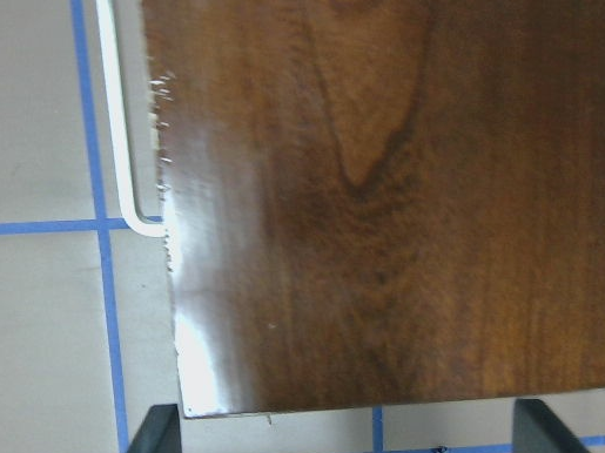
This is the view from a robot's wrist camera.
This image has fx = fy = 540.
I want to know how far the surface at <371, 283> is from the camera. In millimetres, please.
It's 284 millimetres away.

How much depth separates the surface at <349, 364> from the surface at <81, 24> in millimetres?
About 164 millimetres.

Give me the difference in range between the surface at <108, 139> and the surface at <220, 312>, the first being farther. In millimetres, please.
I'd say 187 millimetres.

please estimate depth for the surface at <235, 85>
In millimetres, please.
I'd estimate 265 millimetres.

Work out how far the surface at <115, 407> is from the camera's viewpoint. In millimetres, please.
Around 508 millimetres.

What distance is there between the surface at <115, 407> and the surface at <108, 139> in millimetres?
~247 millimetres

